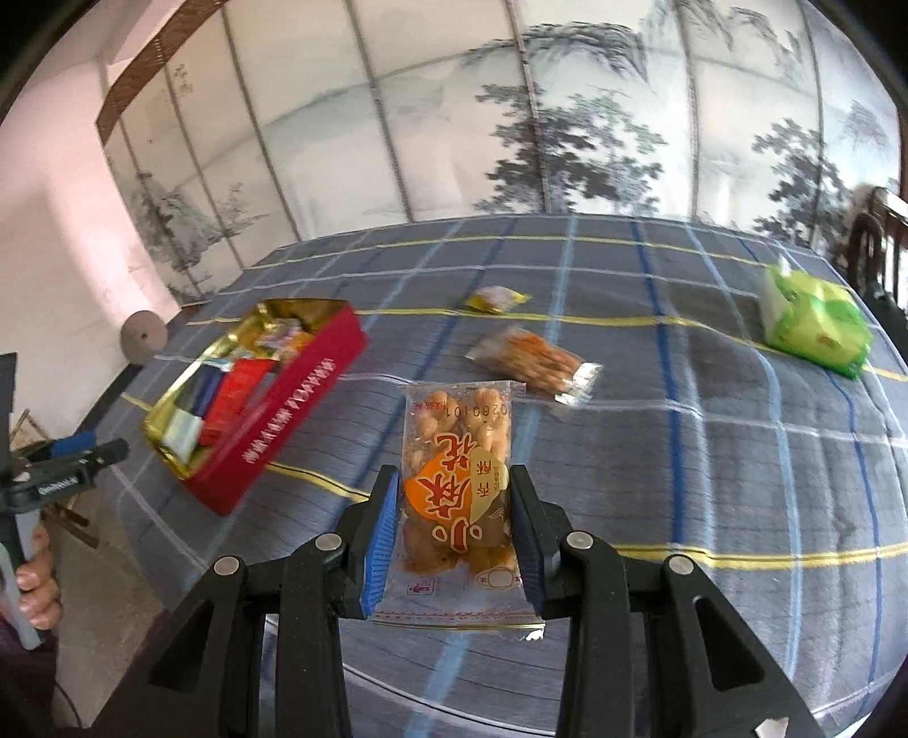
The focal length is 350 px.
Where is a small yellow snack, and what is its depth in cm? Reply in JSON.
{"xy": [497, 300], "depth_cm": 33.4}
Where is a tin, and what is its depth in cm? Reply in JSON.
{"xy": [284, 409], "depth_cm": 27.2}
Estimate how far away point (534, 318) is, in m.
0.333
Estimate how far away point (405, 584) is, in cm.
10.0
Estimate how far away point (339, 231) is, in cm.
122.8
